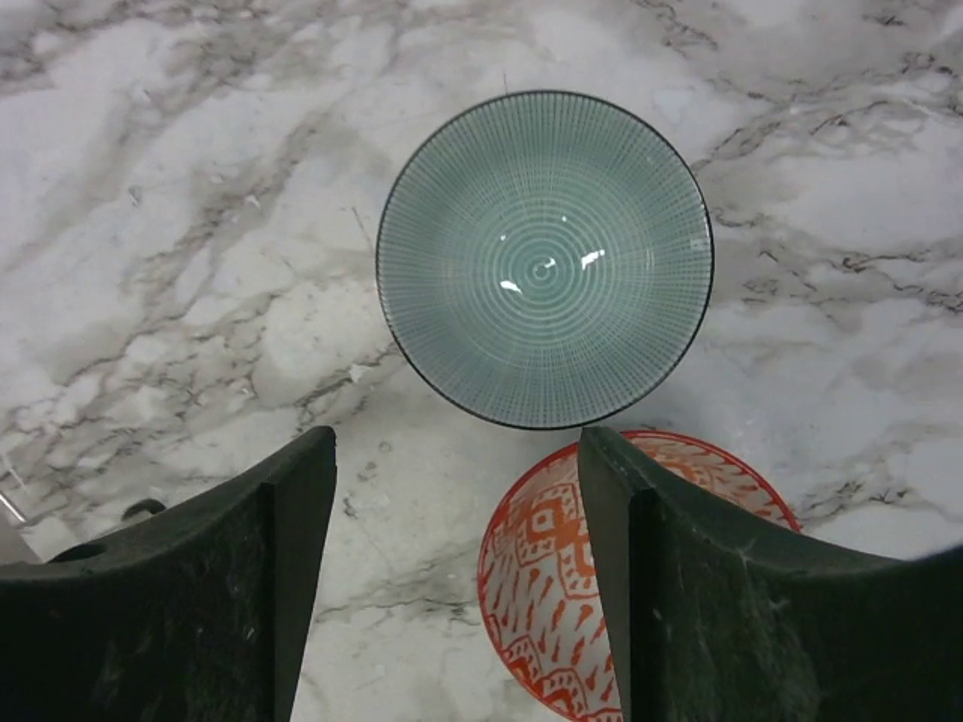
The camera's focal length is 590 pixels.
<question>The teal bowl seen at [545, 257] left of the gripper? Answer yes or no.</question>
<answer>No.</answer>
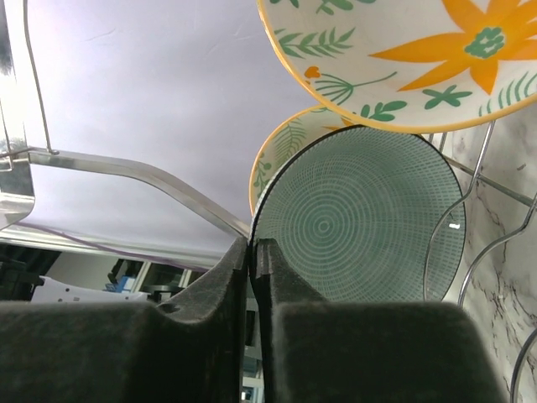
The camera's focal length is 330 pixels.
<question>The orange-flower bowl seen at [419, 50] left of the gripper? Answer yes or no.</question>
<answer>No.</answer>
